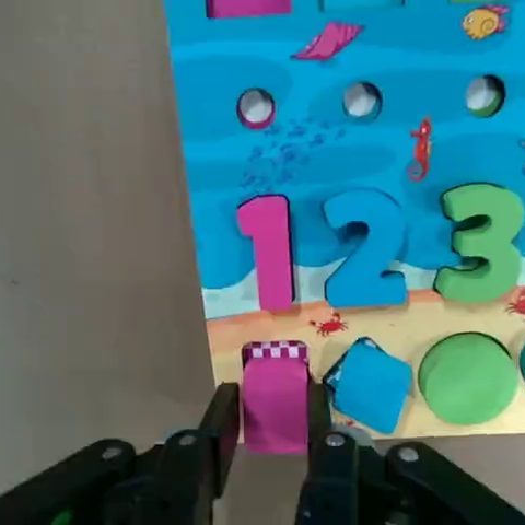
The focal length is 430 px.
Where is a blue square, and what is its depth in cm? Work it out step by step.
Position in the image: (373, 384)
Edge pixels: (340, 368), (403, 402)
Apparent span = √((403 − 340)² + (402 − 368)²) = 72 px
True span ≈ 2.7 cm
Depth = focal length × true span ÷ apparent span = 430 × 2.7 ÷ 72 = 16.1 cm
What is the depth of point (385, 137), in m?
0.137
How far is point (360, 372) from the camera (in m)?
0.154
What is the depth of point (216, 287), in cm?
15.3
